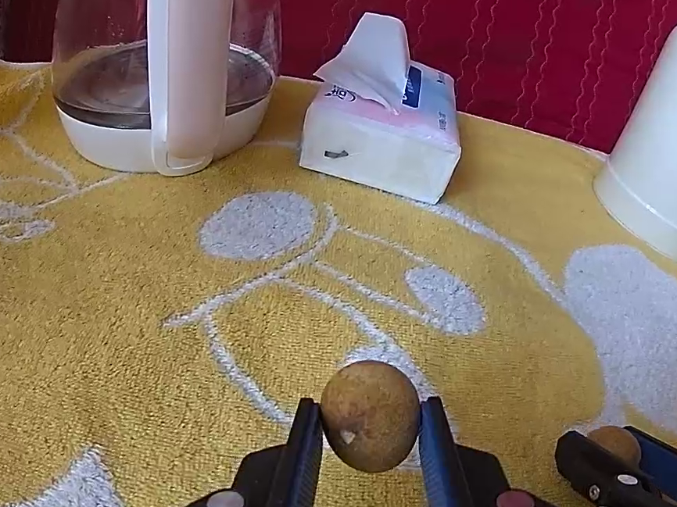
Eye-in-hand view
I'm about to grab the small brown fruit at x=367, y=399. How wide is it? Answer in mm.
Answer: 23 mm
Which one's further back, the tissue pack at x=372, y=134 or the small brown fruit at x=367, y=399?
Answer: the tissue pack
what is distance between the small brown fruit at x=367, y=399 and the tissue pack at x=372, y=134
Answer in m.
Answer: 0.192 m
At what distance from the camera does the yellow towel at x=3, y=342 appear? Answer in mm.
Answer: 147 mm
